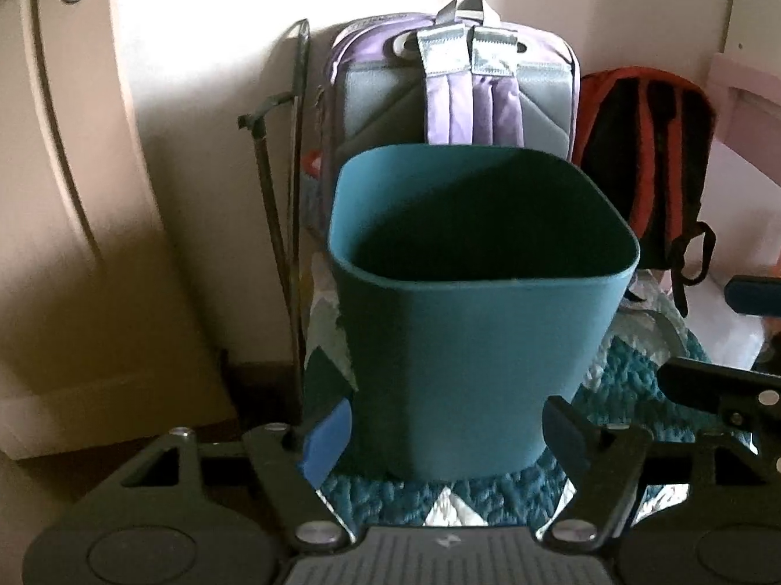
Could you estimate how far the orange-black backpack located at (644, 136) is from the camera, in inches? About 23.8in.
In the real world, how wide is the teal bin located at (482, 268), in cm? About 19.1cm.
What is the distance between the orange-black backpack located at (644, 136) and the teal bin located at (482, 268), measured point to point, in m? About 0.360m.
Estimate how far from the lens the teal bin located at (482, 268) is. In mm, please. About 514mm.
